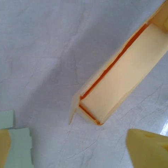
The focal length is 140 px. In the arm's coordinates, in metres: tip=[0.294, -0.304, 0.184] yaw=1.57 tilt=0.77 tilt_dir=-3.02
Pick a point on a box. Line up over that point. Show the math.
Box: at (124, 73)
Where the gripper would land: (78, 131)
Offset right in the picture ≈ 0.061 m
Offset up in the picture ≈ 0.066 m
Picture right, in the arm's axes = (cos(yaw), sin(yaw)) = (cos(1.57), sin(1.57)) = (0.001, 1.000)
Picture up, in the arm's axes = (-sin(yaw), cos(yaw)) = (-1.000, 0.001)
Move = offset right × picture right + offset up × picture up = 0.061 × (0.001, 1.000) + 0.066 × (-1.000, 0.001) = (-0.066, 0.061) m
New position = tip + move = (0.294, -0.304) + (-0.066, 0.061) = (0.228, -0.243) m
Length of the move = √((-0.066)² + 0.061²) = 0.090 m
Lined up before moving (within 0.02 m)? 0.090 ≥ 0.02, so no
